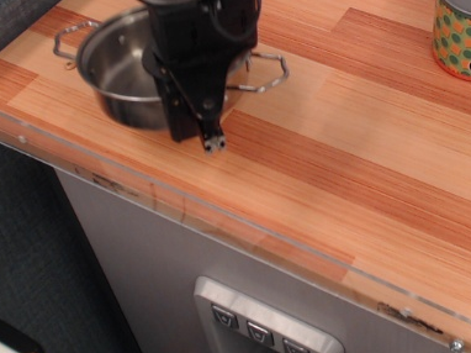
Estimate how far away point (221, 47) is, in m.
0.363
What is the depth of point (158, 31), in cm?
34.5
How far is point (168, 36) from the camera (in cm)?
34.4
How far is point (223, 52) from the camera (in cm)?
36.7
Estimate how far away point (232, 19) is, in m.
0.353
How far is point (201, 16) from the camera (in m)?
0.344
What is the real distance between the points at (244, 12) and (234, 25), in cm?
0.8
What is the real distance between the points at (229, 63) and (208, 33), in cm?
1.8
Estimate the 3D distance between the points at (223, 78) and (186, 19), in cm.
3.4
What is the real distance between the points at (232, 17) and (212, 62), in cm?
2.5
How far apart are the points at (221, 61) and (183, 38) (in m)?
0.023
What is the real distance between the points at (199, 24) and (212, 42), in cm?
1.5
